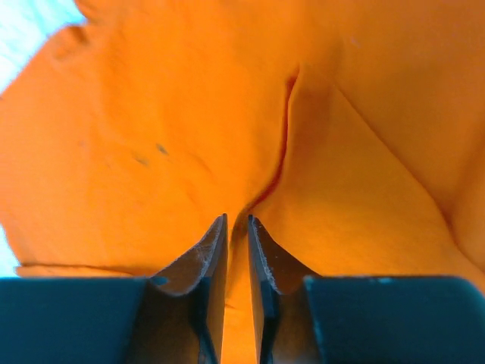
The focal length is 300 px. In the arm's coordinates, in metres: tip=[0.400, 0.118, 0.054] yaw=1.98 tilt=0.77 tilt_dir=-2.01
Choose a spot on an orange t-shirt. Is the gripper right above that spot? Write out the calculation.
Orange t-shirt: at (326, 119)
Spot straight below the gripper: (266, 203)
Error right in the picture ≈ 0.032 m
Error up in the picture ≈ 0.051 m
Picture right, in the arm's axes = (cos(yaw), sin(yaw)) = (cos(1.98), sin(1.98)) = (-0.398, 0.917)
Picture up, in the arm's axes = (-sin(yaw), cos(yaw)) = (-0.917, -0.398)
Move = error right × picture right + error up × picture up = 0.032 × (-0.398, 0.917) + 0.051 × (-0.917, -0.398) = (-0.060, 0.009) m
New position = tip + move = (0.400, 0.118) + (-0.060, 0.009) = (0.340, 0.127) m
Length of the move = √((-0.060)² + 0.009²) = 0.061 m
Lined up (within 0.02 m)? 0.061 ≥ 0.02, so no
